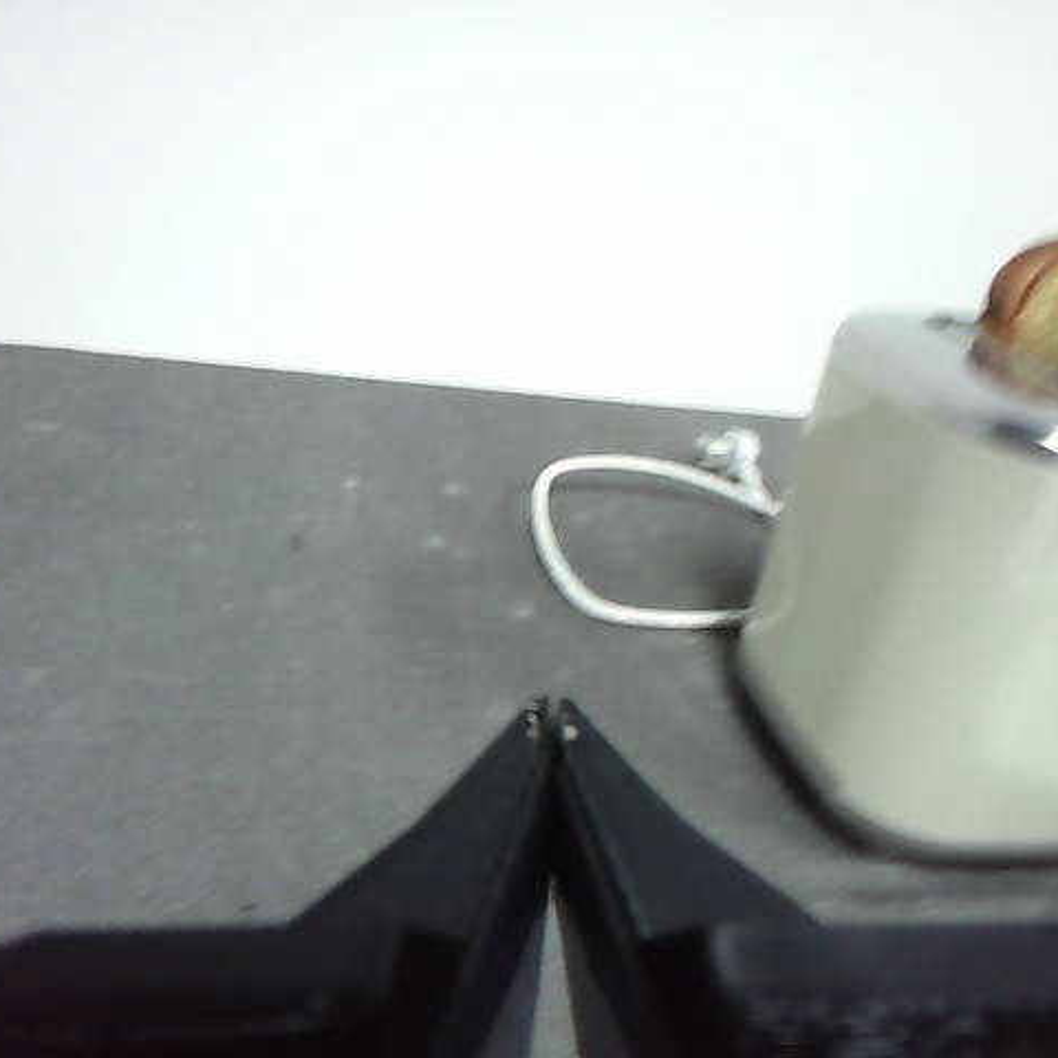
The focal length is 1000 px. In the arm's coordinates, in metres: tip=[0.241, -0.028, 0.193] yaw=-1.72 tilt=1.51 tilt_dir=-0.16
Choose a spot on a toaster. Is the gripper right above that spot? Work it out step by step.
Toaster: pixel (990, 633)
Where the gripper would land: below the picture
Offset right in the picture ~ 0.162 m
Offset up in the picture ~ 0.183 m
Picture right, in the arm's axes = (cos(yaw), sin(yaw)) = (cos(-1.72), sin(-1.72)) = (-0.149, -0.989)
Picture up, in the arm's axes = (-sin(yaw), cos(yaw)) = (0.989, -0.149)
Move = offset right * picture right + offset up * picture up = 0.162 * (-0.149, -0.989) + 0.183 * (0.989, -0.149) = (0.157, -0.187) m
Goal = tip + move = (0.241, -0.028) + (0.157, -0.187) = (0.398, -0.215) m
Length of the move = sqrt(0.157**2 + (-0.187)**2) = 0.244 m
Lined up (within 0.02 m)? 0.244 >= 0.02, so no
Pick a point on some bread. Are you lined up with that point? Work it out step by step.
Bread: pixel (1050, 296)
Where the gripper would land: below the picture
Offset right in the picture ~ 0.193 m
Offset up in the picture ~ 0.288 m
Picture right, in the arm's axes = (cos(yaw), sin(yaw)) = (cos(-1.72), sin(-1.72)) = (-0.149, -0.989)
Picture up, in the arm's axes = (-sin(yaw), cos(yaw)) = (0.989, -0.149)
Move = offset right * picture right + offset up * picture up = 0.193 * (-0.149, -0.989) + 0.288 * (0.989, -0.149) = (0.256, -0.234) m
Goal = tip + move = (0.241, -0.028) + (0.256, -0.234) = (0.497, -0.262) m
Length of the move = sqrt(0.256**2 + (-0.234)**2) = 0.347 m
Lined up (within 0.02 m)? 0.347 >= 0.02, so no
